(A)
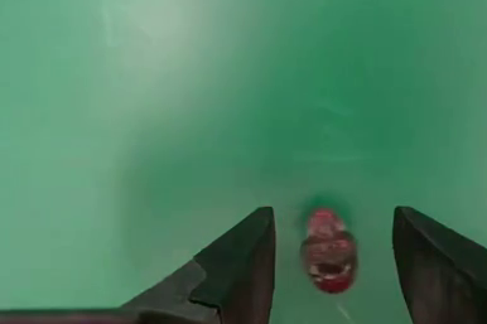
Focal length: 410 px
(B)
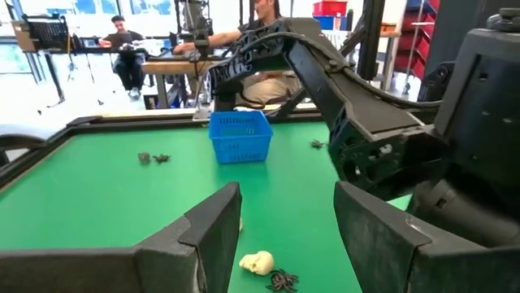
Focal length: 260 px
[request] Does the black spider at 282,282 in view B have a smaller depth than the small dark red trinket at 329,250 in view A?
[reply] No
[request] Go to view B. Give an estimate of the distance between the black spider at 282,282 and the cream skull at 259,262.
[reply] 30 millimeters
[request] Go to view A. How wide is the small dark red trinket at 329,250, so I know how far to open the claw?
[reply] 16 millimeters
